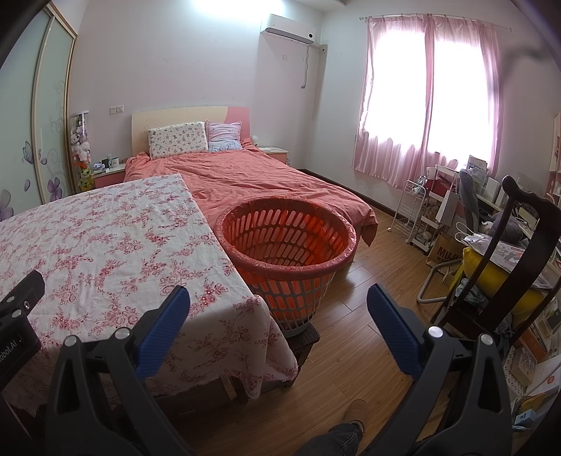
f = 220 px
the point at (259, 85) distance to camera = 2.5 metres.
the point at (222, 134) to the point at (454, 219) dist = 2.6 metres.
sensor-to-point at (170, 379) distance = 0.2 metres.
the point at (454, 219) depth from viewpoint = 1.4 metres.
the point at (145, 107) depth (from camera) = 1.8 metres.
